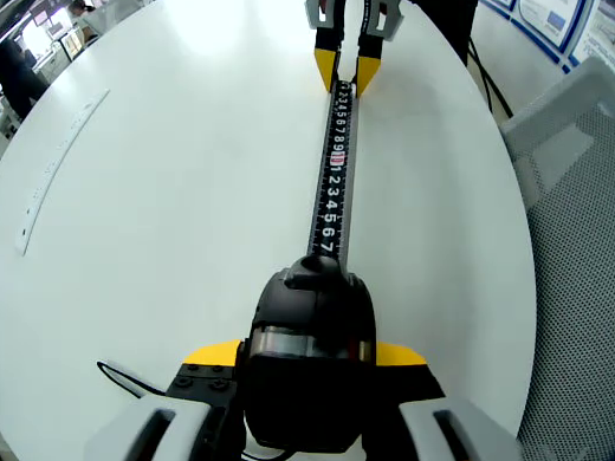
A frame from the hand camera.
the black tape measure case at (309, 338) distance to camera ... 0.07 metres
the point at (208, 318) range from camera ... 0.15 metres
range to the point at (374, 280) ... 0.15 metres
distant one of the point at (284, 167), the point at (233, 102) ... the point at (233, 102)
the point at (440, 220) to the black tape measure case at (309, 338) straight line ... 0.15 metres
